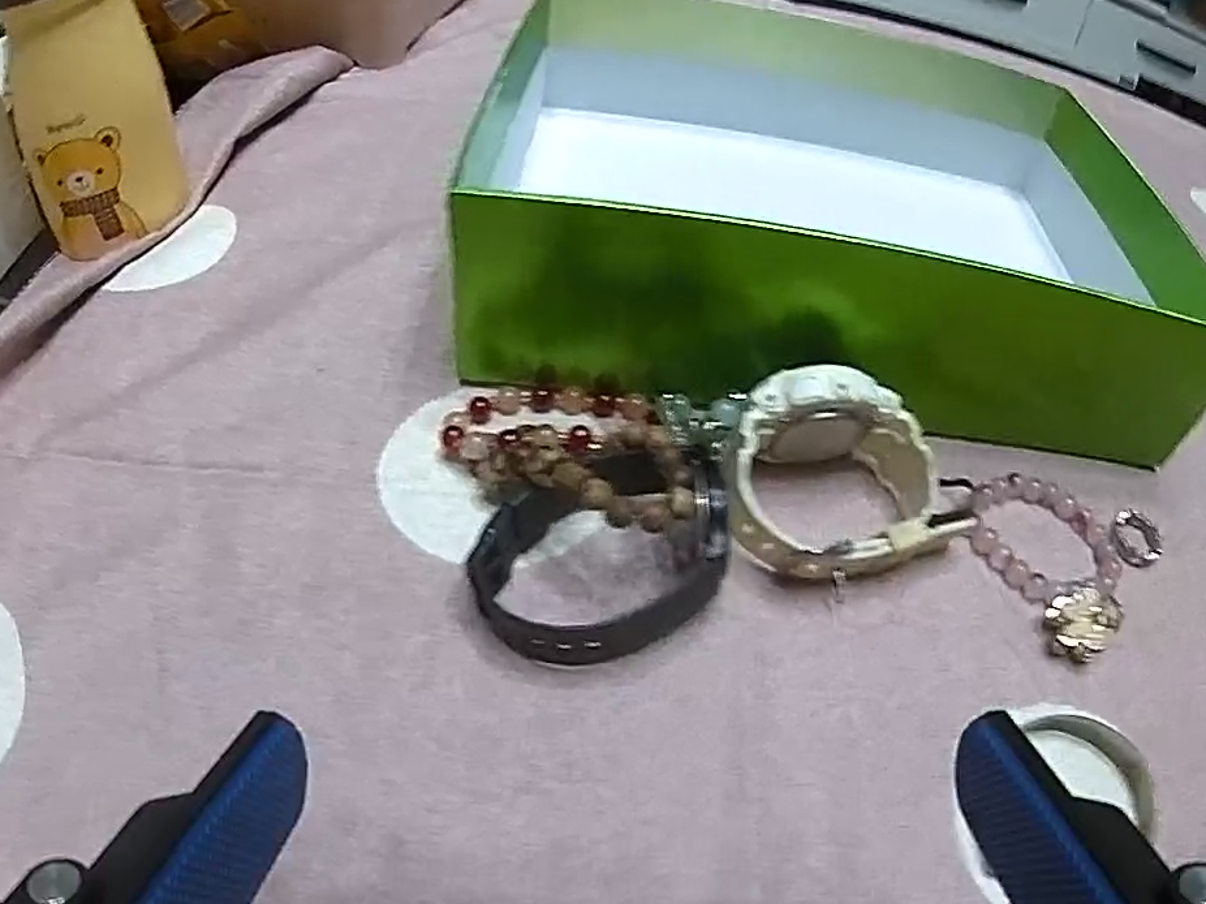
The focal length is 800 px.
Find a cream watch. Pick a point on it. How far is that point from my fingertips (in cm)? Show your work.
Where the fingertips would meet: pixel (625, 696), depth ≈ 13.1 cm
Cream watch: pixel (826, 412), depth ≈ 22.1 cm
Ahead = object depth − fingertip depth = 22.1 − 13.1 = 9.0 cm
Right of the fingertips ≈ 5.7 cm
Down from the fingertips ≈ -5.6 cm
Distance = √(ahead² + right² + down²) = √(9.0² + 5.7² + (-5.6)²) = 12.0 cm
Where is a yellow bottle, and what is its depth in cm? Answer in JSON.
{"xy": [81, 70], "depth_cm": 22.3}
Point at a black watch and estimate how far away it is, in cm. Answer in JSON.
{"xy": [522, 517], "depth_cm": 21.3}
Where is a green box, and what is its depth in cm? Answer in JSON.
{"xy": [797, 188], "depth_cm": 35.4}
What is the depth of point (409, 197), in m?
0.319
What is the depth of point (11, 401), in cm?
22.9
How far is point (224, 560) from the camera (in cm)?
20.6
